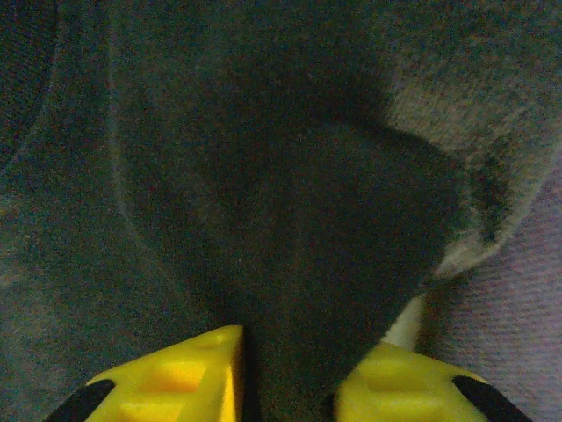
How far does the camera sit from pixel (105, 70)? Reply in plain English.
Close to 3.8 in.

how far away is the black garment at (307, 263) from the camera in this shot
Reply in plain English.
The black garment at (307, 263) sits about 2.8 in away.

How long would a straight line from the black garment at (307, 263) to pixel (222, 22) be? Reply in plain English.
Best guess: 2.2 in.

What's the depth of pixel (370, 116) in this frame? Reply in plain English.
2.6 in.

Is it the case that pixel (153, 257) lies farther from the camera than pixel (550, 200)? Reply YES or NO.
YES

For the log: distance between pixel (105, 70) and pixel (550, 200)? Reply in plain English.
Straight line: 4.5 in.

